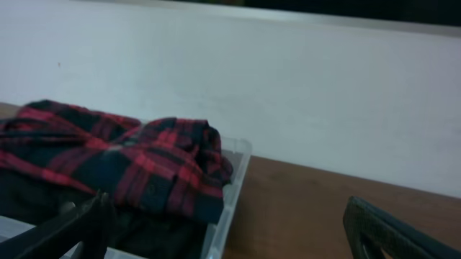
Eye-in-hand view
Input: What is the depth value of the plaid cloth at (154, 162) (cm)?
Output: That's 24.6 centimeters.
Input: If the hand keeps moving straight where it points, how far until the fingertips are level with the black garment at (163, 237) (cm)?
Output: 11.4 centimeters or so.
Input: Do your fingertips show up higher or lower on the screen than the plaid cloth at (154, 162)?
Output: The fingertips are lower in the camera image.
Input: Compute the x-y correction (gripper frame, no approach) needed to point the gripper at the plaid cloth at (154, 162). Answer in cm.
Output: You'd move 7.9 centimeters left and 6.4 centimeters down.
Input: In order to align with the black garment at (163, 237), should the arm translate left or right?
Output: That's left.
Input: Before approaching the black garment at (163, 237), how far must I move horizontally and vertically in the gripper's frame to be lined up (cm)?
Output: Move 7.3 centimeters left and 14.8 centimeters down.
